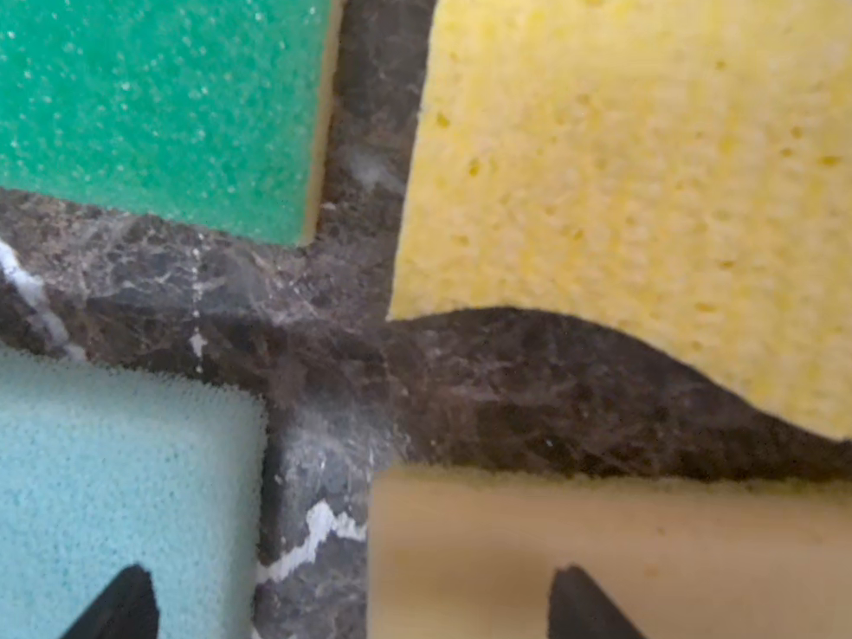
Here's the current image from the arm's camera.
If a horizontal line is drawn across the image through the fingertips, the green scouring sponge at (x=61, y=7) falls above it.
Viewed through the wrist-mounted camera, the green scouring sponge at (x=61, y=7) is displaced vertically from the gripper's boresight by 8.0 centimetres up.
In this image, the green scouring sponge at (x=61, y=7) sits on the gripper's left.
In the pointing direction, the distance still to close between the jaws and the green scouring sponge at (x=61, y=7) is 5.7 centimetres.
